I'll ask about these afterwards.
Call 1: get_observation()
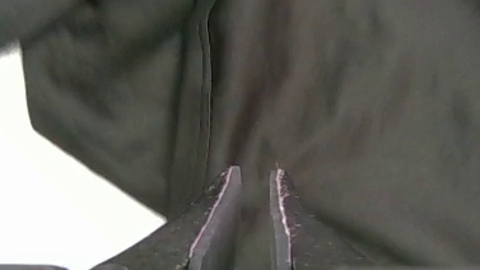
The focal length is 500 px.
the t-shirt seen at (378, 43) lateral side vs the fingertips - Right.
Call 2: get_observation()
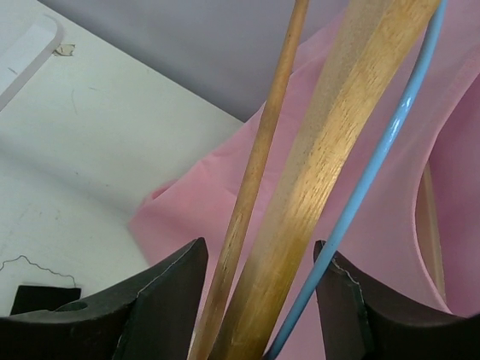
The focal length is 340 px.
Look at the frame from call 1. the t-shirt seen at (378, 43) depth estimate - 22.9cm.
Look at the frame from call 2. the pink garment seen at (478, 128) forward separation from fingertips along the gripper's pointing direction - 7.7cm.
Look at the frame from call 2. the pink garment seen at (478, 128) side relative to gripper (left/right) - Right.
